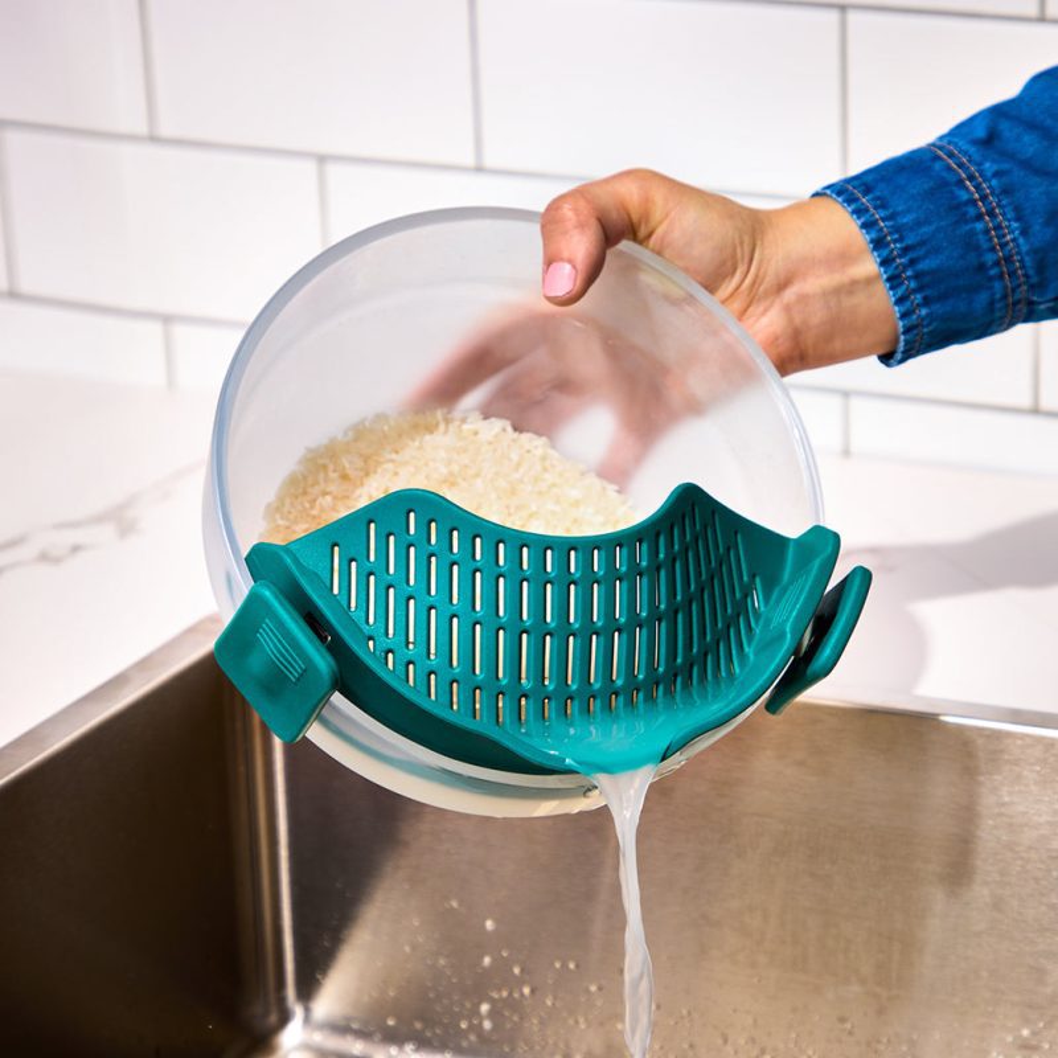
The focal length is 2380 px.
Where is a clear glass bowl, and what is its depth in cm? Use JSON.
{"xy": [537, 373], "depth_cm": 86.8}
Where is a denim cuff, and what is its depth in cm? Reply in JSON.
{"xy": [938, 246], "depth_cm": 93.9}
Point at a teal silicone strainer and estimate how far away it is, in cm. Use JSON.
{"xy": [538, 627], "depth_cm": 73.4}
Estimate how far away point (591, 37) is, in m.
1.07
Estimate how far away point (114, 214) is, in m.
1.22
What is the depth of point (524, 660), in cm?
73.4
